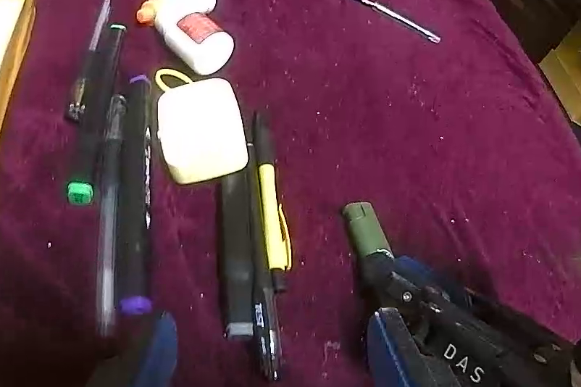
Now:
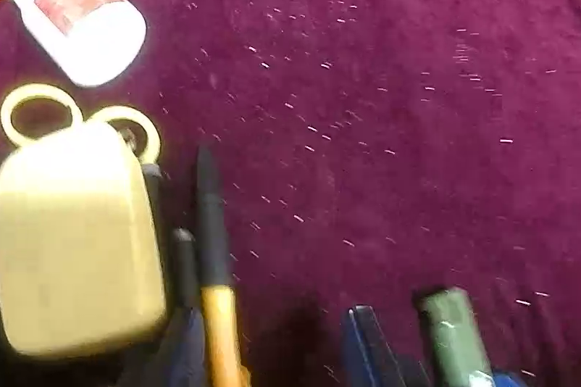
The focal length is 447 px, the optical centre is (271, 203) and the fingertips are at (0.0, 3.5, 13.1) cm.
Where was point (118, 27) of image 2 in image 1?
[222, 44]
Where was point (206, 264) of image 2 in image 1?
[262, 155]
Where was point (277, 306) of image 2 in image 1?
[297, 191]
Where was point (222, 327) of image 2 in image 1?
[269, 184]
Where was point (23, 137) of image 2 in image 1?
[167, 87]
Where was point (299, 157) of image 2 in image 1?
[310, 124]
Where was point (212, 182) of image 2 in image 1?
[265, 124]
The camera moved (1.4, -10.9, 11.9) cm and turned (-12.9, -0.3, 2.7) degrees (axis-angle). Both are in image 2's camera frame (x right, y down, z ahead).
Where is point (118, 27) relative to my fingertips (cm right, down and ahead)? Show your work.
Match in image 1: (222, 44)
Lens distortion: significant, but it mostly cancels in the depth
Corrected for the turn = (222, 44) rotated by (12.9, 0.3, -2.7) degrees = (208, -78)
Parallax in y = -78 − 27 = -105 px
Pixels from centre = -78 − 203 = -281 px
Depth = (focal length × move down − pixels from centre × move ahead) / parallax = (447 × (-10.9) − (-281) × 11.9) / (-105) = (-4872.3 − (-3343.9)) / (-105) = -1528.4 / (-105) = 14.6 cm
Right of the camera ≈ -5.5 cm
Down from the camera ≈ -6.4 cm
Offset = (right, down, depth) − fingertips = (-5.5, -6.4, 14.6) − (0.0, 3.5, 13.1) = (-5.5, -9.9, 1.5) cm
Between the fingers? no
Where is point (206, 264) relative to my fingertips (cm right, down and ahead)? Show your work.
Match in image 1: (262, 155)
Lens distortion: small
Corrected for the turn = (262, 155) rotated by (12.9, 0.3, -2.7) degrees = (259, 49)
Parallax in y = 49 − 264 = -215 px
Pixels from centre = 49 − 203 = -154 px
Depth = (focal length × move down − pixels from centre × move ahead) / parallax = (447 × (-10.9) − (-154) × 11.9) / (-215) = (-4872.3 − (-1832.6)) / (-215) = -3039.7 / (-215) = 14.1 cm
Right of the camera = (x − centre x) × depth / focal length = (206 − 271) × 14.1 / 447 = -2.1 cm
Down from the camera = (y − centre y) × depth / focal length = (264 − 203) × 14.1 / 447 = 1.9 cm
Offset = (right, down, depth) − fingertips = (-2.1, 1.9, 14.1) − (0.0, 3.5, 13.1) = (-2.1, -1.6, 1.0) cm
Between the fingers? maybe
